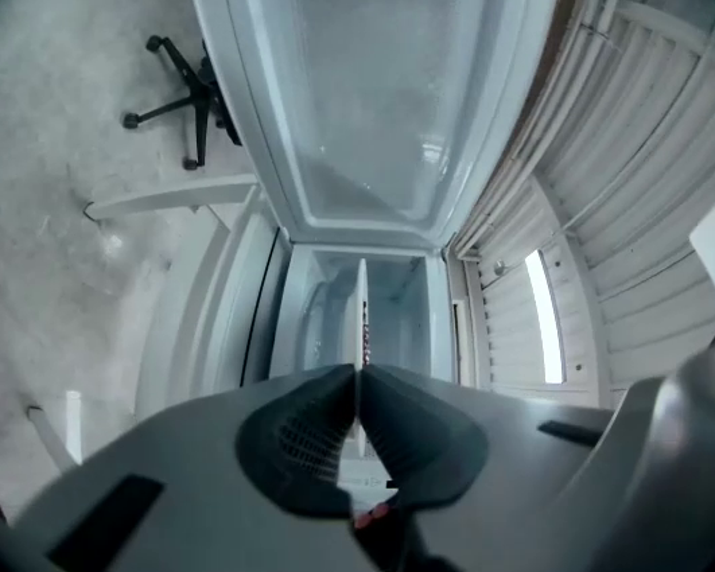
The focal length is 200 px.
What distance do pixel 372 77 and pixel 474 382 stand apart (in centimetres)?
320.4

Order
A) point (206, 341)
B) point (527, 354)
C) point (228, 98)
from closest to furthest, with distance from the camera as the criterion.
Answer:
1. point (228, 98)
2. point (206, 341)
3. point (527, 354)

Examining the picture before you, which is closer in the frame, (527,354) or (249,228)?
(249,228)

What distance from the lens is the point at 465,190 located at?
176mm

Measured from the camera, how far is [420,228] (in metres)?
0.237

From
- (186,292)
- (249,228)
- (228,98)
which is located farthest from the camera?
(186,292)

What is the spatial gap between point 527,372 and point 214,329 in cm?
266.5

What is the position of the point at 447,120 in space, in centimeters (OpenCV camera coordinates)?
(7.3, -13.0, 12.3)

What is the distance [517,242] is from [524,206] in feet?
1.403

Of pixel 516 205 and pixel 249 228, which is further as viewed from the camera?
pixel 516 205

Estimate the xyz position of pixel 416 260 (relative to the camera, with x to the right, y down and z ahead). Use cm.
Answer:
(8.7, -3.7, 28.9)

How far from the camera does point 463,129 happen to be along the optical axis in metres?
0.126

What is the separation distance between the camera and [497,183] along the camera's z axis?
1.836m

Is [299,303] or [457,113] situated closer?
[457,113]

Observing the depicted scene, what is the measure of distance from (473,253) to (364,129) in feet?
11.230

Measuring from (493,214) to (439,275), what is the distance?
2.335 m

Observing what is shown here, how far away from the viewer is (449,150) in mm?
145

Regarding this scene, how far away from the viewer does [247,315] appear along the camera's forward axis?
225 mm

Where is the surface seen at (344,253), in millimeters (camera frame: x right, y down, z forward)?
(-19, -46, 287)

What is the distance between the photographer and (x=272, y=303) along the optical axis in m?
0.266

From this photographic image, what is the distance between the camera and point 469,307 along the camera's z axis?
285.2 centimetres

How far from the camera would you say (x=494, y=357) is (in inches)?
92.67

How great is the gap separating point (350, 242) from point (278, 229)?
107 mm
